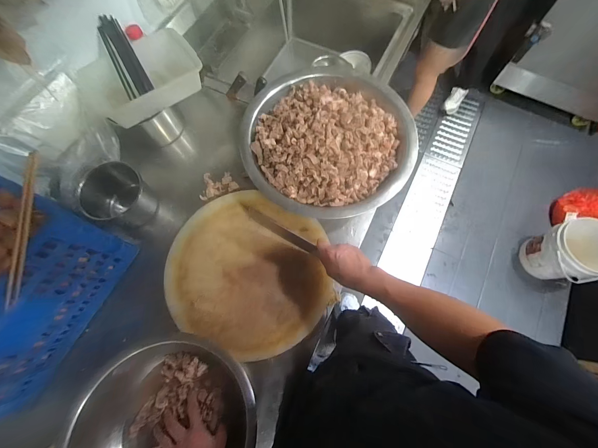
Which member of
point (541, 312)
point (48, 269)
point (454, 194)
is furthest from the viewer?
point (454, 194)

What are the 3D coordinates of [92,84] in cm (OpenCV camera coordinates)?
(-50.9, -34.5, 65.9)

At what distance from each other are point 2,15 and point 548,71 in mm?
2250

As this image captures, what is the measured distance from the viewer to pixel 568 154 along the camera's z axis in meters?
1.565

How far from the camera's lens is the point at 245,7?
3.091 ft

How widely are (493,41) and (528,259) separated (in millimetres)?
1199

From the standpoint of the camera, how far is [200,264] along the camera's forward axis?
2.185ft

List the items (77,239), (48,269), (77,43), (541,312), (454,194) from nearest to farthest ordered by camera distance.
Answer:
(48,269) < (77,239) < (77,43) < (541,312) < (454,194)

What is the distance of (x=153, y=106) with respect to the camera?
27.13 inches

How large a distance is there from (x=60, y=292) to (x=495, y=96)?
226.9 centimetres

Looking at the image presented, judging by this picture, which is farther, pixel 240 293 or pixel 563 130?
pixel 563 130

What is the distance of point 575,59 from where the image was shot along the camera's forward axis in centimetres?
140.8

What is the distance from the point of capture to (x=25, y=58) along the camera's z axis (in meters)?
0.510

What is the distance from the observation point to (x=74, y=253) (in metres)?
0.535

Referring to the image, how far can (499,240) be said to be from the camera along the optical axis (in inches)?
56.33

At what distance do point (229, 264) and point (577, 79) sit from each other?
6.763 ft

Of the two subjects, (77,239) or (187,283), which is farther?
(187,283)

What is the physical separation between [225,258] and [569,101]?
2112mm

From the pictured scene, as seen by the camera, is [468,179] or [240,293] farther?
[468,179]

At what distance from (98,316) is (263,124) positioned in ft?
2.119

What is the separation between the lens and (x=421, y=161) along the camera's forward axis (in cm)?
161.7

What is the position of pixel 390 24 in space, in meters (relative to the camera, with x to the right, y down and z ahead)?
(0.349, -0.761, 1.019)

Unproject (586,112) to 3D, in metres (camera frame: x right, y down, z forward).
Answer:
(1.635, -0.637, 1.523)
